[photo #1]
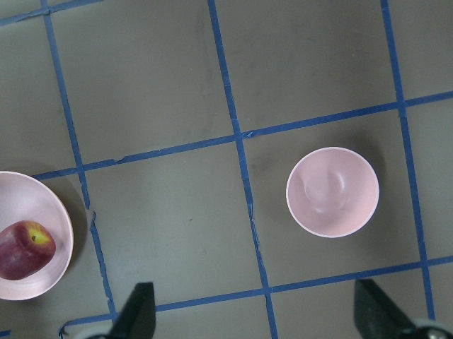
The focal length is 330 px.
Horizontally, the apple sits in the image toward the left.
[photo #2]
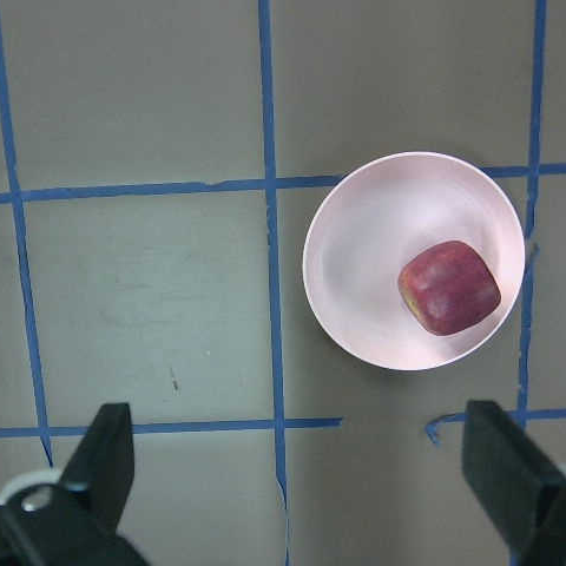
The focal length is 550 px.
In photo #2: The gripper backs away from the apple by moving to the left.
